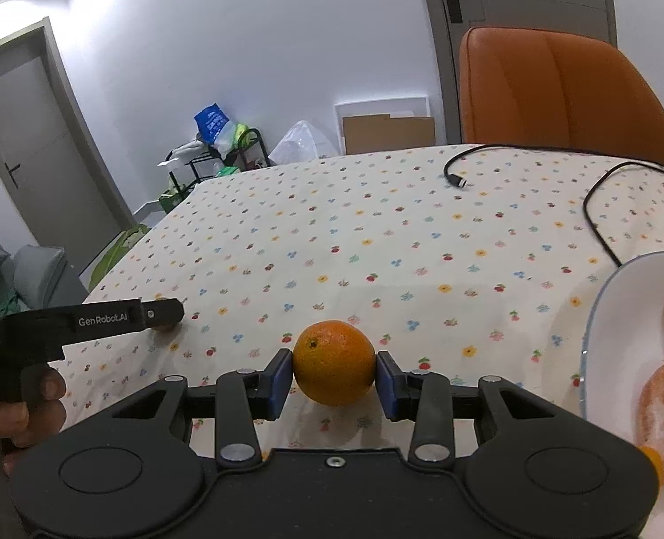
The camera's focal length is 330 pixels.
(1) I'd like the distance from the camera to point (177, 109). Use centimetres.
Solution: 175.4
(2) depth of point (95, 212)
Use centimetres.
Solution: 212.6
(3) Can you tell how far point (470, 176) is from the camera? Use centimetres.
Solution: 31.2
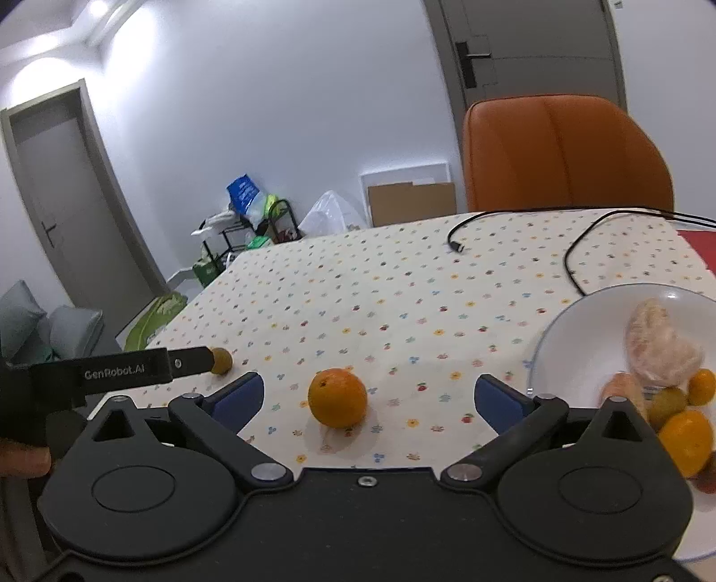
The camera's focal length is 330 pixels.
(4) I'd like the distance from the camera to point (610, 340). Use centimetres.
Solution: 19.3
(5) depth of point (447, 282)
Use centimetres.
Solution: 33.4
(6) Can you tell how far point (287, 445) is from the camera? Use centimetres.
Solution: 21.9
